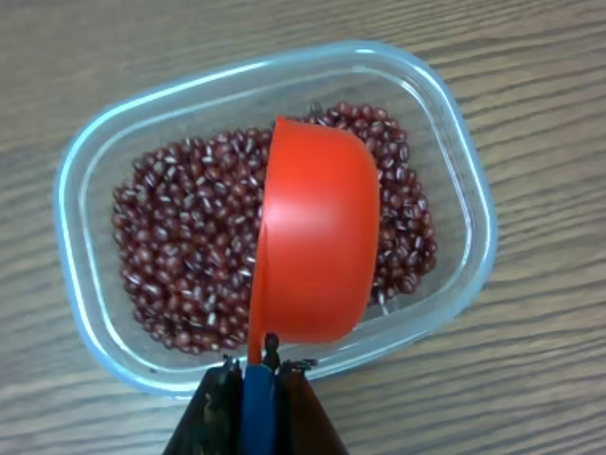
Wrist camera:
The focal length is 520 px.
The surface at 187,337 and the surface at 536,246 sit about 178 millimetres from each other.
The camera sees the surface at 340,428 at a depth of 249 millimetres.
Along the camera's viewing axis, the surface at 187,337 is 210 millimetres out.
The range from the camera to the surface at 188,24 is 278 millimetres.
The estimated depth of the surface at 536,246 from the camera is 268 millimetres.
